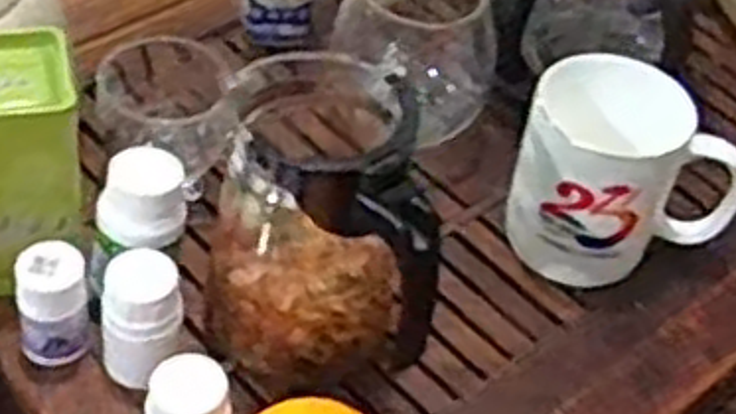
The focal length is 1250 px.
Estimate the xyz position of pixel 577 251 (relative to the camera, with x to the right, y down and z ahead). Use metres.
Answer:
(0.108, 0.023, 0.656)

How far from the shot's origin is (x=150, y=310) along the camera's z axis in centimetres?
56.2

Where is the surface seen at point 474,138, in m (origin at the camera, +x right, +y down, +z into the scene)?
(0.064, -0.041, 0.752)

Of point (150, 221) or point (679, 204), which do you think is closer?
point (150, 221)

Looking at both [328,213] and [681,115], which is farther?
[681,115]

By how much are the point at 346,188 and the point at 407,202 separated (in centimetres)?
2.6

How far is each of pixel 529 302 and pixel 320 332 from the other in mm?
131

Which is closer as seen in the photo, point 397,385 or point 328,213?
point 328,213

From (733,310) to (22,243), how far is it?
36.9 centimetres

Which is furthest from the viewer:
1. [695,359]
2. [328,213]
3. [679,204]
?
[679,204]

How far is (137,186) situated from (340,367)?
0.429ft

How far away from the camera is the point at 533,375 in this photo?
2.062 ft

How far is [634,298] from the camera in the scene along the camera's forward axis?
67.6 centimetres

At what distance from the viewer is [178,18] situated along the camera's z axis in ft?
2.576

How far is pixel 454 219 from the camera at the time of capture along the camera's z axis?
27.85 inches

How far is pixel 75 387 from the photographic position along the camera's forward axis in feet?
1.948

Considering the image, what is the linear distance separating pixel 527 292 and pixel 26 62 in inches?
11.25

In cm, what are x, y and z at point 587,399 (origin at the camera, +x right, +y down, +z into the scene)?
(10.7, 9.4, 62.1)

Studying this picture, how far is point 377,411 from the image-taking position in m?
0.607

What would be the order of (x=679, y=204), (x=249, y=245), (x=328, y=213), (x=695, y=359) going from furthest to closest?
(x=679, y=204)
(x=695, y=359)
(x=249, y=245)
(x=328, y=213)

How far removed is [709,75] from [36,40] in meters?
0.440

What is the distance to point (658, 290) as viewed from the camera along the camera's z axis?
678mm

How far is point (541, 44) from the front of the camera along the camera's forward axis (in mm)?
774
